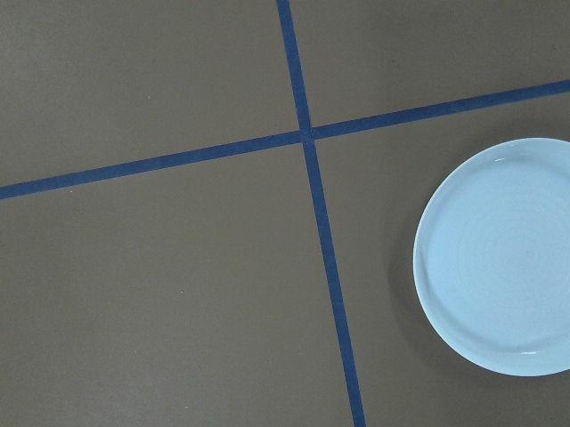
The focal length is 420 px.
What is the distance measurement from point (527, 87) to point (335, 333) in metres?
0.253

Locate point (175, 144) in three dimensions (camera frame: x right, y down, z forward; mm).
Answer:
(-90, -63, 343)

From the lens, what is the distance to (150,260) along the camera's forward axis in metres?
0.349

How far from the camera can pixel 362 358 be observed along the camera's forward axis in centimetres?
35.2

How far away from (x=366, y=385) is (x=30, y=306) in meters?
0.291

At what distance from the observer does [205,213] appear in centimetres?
34.6

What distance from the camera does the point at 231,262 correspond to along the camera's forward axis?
348mm

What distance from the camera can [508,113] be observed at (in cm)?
33.7

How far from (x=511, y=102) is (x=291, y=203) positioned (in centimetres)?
19.4

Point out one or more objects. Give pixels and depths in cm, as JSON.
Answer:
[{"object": "pale plate", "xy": [498, 259], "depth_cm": 34.2}]

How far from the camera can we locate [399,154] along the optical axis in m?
0.341

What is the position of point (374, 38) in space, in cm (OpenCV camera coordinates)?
(7.2, -14.6, 33.5)

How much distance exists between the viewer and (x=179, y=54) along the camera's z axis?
338 mm

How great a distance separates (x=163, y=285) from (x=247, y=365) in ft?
0.320

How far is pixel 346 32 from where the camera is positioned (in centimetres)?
33.5
